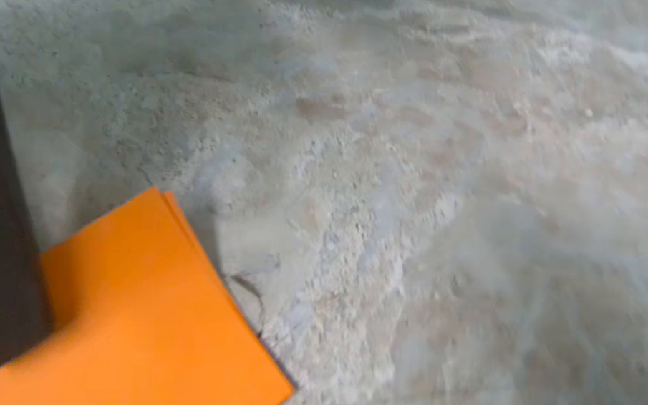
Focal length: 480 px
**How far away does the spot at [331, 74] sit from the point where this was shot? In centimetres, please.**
roughly 16.6 centimetres

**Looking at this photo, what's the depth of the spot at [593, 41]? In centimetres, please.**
roughly 18.6 centimetres

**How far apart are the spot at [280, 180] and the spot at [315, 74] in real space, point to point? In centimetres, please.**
roughly 4.2 centimetres

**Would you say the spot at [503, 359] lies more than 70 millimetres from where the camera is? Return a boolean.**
true

